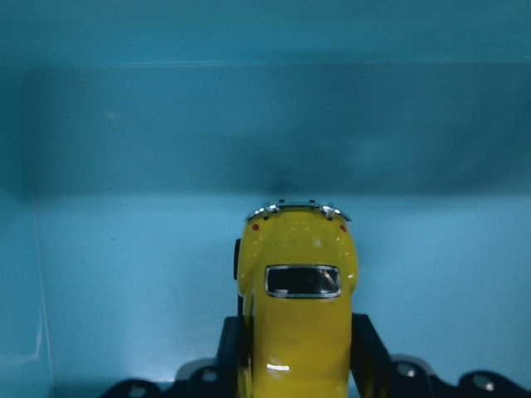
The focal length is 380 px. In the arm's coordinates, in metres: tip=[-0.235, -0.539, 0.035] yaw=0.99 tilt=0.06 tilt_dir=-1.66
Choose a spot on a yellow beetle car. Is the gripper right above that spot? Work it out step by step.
Yellow beetle car: pixel (295, 259)
Where the gripper would land: (296, 340)
Error right in the image: about 0.000 m
Error up in the image: about 0.040 m
Image right, in the arm's axes = (cos(yaw), sin(yaw)) = (cos(0.99), sin(0.99)) = (0.549, 0.836)
Image up, in the arm's axes = (-sin(yaw), cos(yaw)) = (-0.836, 0.549)
Move = error right * image right + error up * image up = 0.000 * (0.549, 0.836) + 0.040 * (-0.836, 0.549) = (-0.033, 0.022) m
New position = tip + move = (-0.235, -0.539) + (-0.033, 0.022) = (-0.268, -0.517) m
Length of the move = sqrt((-0.033)^2 + 0.022^2) = 0.040 m
Lined up (within 0.02 m)? 0.040 >= 0.02, so no
